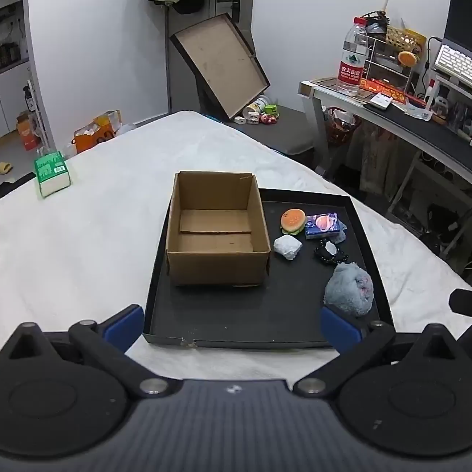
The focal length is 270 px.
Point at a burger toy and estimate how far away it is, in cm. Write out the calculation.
Pixel: (293, 220)
Opposite edges: (280, 221), (305, 221)
Apparent span = 305 - 280 = 25 px
Physical span ≈ 5.0 cm
Distance from the camera = focal length * physical span / apparent span = 270 * 5.0 / 25 = 54.0 cm
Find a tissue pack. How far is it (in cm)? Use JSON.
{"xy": [324, 225], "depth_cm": 51.5}
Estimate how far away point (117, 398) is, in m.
0.050
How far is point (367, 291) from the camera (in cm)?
39.3
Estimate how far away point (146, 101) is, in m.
1.648
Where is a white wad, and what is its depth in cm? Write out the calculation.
Pixel: (287, 247)
Opposite edges: (276, 238), (297, 253)
Apparent span = sqrt((297 - 276)^2 + (253 - 238)^2) = 26 px
Physical span ≈ 4.7 cm
Distance from the camera = focal length * physical span / apparent span = 270 * 4.7 / 26 = 48.8 cm
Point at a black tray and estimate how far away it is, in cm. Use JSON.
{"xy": [236, 327], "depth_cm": 40.3}
